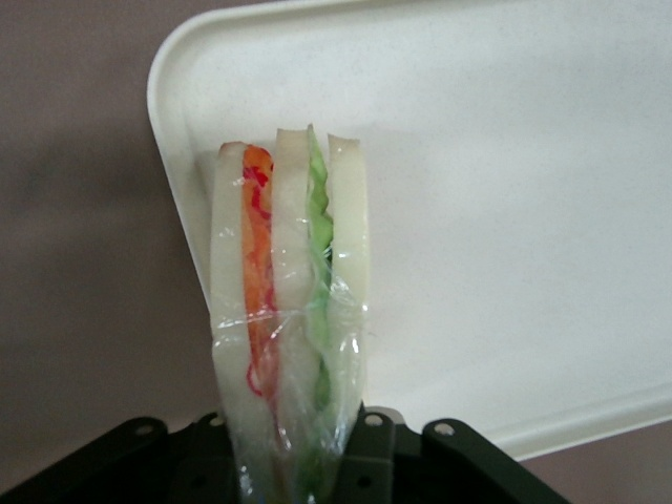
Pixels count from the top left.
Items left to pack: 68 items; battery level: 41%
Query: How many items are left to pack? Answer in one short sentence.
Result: There are 68 items left to pack.
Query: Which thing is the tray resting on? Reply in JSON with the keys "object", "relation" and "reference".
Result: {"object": "white tray", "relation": "on", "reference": "brownish-grey surface"}
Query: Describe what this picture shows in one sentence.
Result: A black gripper is at a sandwich in clear plastic wrap, which lies over the edge of a white tray on a brownish-grey surface.
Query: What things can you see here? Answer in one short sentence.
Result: I can see a wrapped sandwich, a white tray, a black gripper and a brownish-grey surface.
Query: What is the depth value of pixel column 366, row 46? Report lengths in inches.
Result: Close to 6.6 inches.
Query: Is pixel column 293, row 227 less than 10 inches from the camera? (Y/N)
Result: Y
